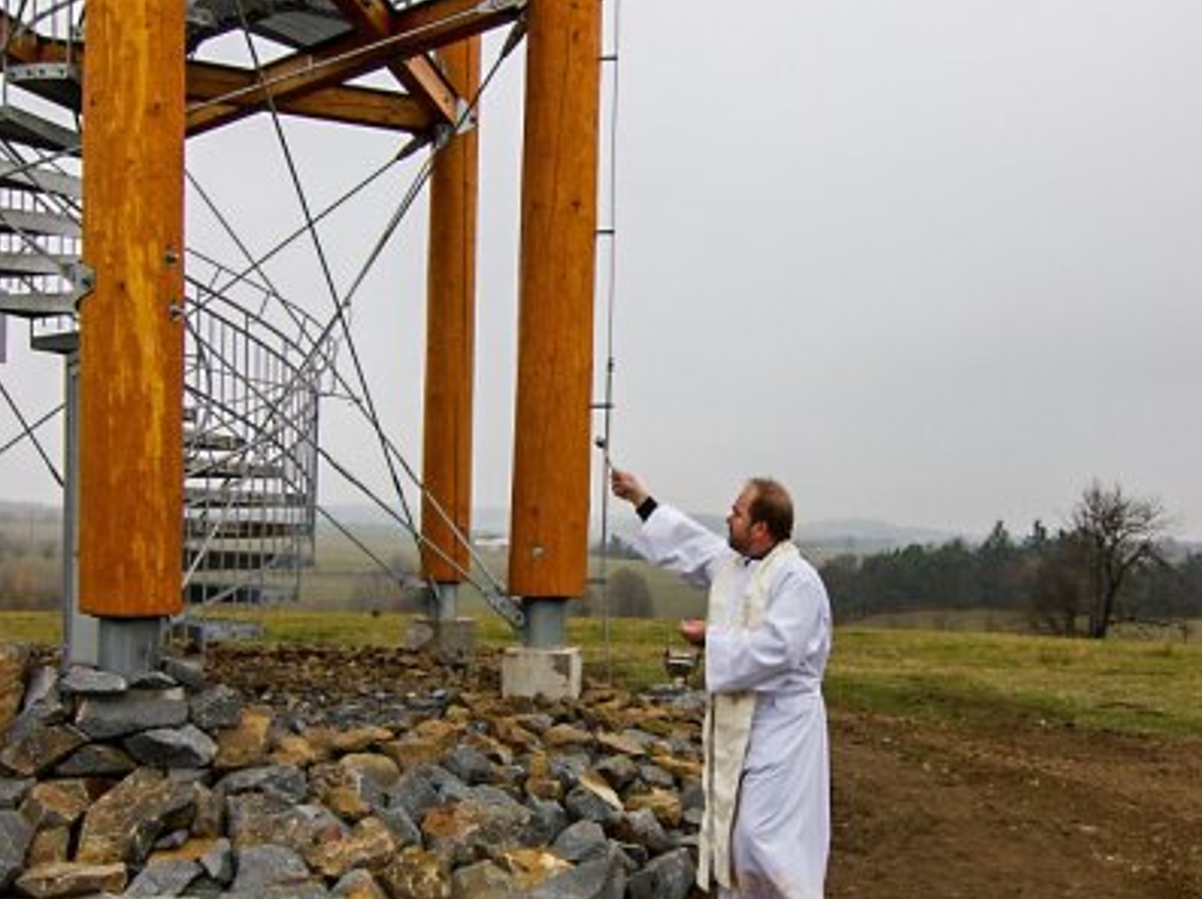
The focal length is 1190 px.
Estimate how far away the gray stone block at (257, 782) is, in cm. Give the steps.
Edge pixels: (216, 783), (309, 792)
Physical size: about 40.4 cm
Size in the image = sqrt((309 - 216)^2 + (792 - 783)^2) = 93 px
Depth = focal length * physical size / size in the image = 1190 * 40.4 / 93 = 516.9 cm
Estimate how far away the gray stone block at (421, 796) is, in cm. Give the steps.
Edge pixels: (444, 768), (406, 816)
Physical size: about 28.2 cm
Size in the image = sqrt((444 - 406)^2 + (816 - 768)^2) = 61 px
Depth = focal length * physical size / size in the image = 1190 * 28.2 / 61 = 550.1 cm
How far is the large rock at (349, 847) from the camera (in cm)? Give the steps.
Edge pixels: (317, 873), (393, 829)
Physical size: about 35.1 cm
Size in the image = sqrt((393 - 317)^2 + (873 - 829)^2) = 88 px
Depth = focal length * physical size / size in the image = 1190 * 35.1 / 88 = 474.6 cm
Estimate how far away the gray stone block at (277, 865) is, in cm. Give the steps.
Edge pixels: (231, 885), (313, 876)
Physical size: about 31.9 cm
Size in the image = sqrt((313 - 231)^2 + (885 - 876)^2) = 82 px
Depth = focal length * physical size / size in the image = 1190 * 31.9 / 82 = 462.9 cm
